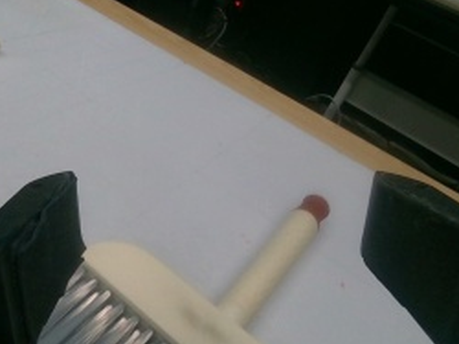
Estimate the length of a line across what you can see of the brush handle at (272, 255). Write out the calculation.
Physical size ≈ 2.1 cm
Opposite edges: (262, 247), (288, 267)
Apparent size = √((288 - 262)² + (267 - 247)²) = 33 px
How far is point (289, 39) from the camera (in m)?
1.79
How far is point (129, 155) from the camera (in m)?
0.32
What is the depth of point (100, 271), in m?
0.20
